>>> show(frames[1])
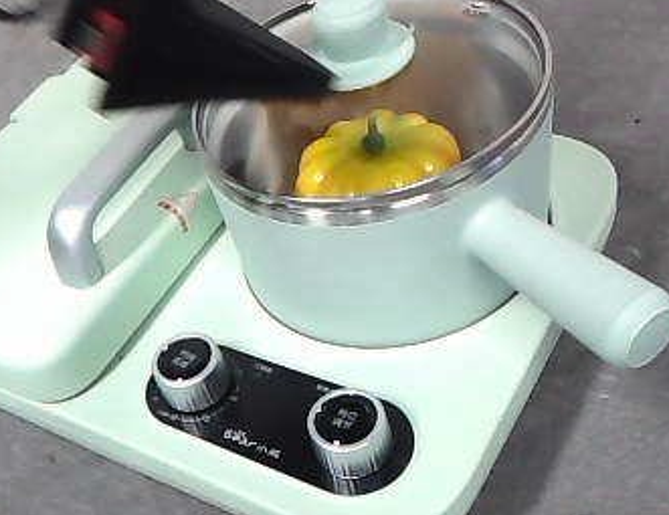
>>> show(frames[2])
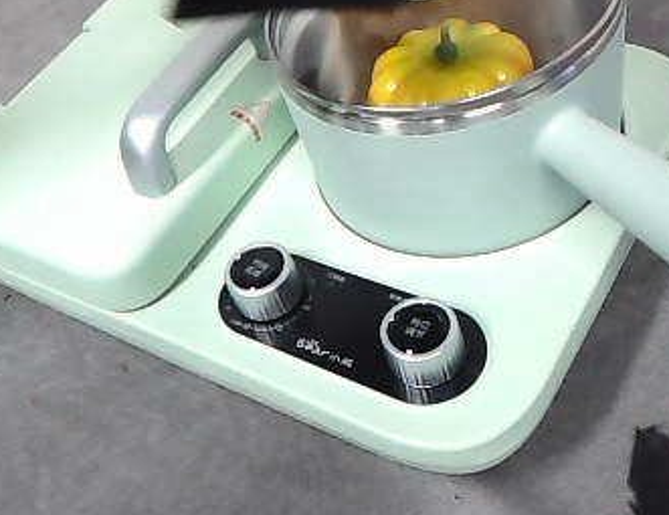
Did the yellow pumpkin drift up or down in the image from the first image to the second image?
up

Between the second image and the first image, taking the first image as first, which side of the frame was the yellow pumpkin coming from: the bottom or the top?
the bottom

